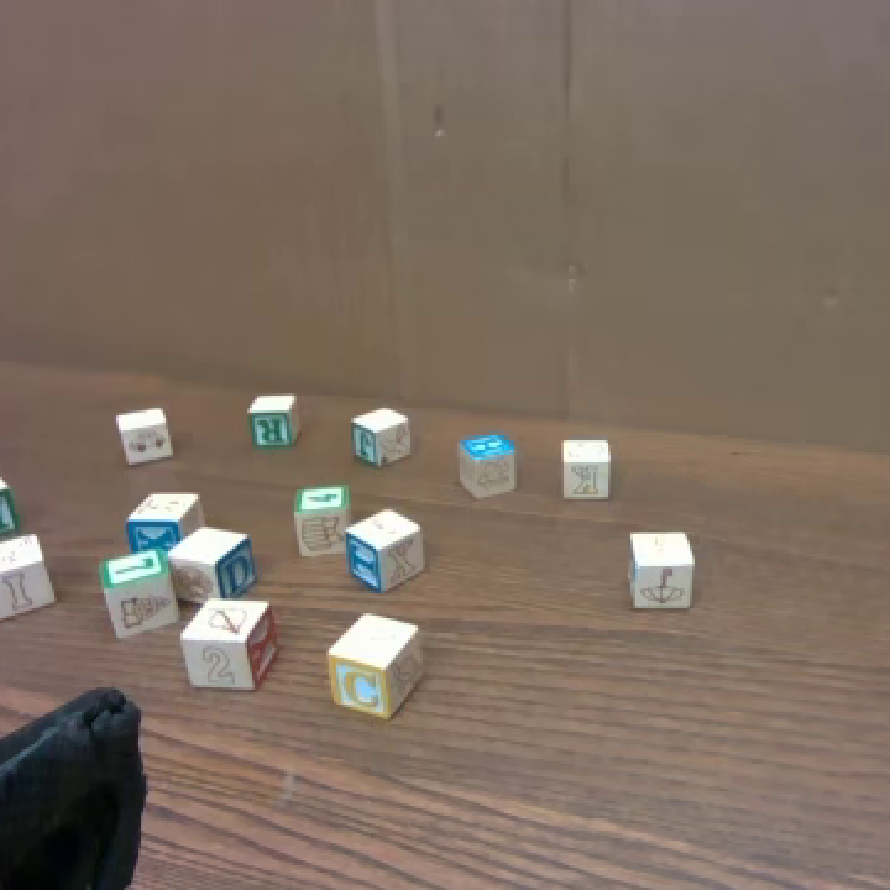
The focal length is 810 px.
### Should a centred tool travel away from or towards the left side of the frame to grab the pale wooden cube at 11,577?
Towards

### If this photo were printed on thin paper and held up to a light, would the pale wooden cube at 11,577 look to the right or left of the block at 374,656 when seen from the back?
Right

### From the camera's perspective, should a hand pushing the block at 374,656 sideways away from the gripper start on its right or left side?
Right

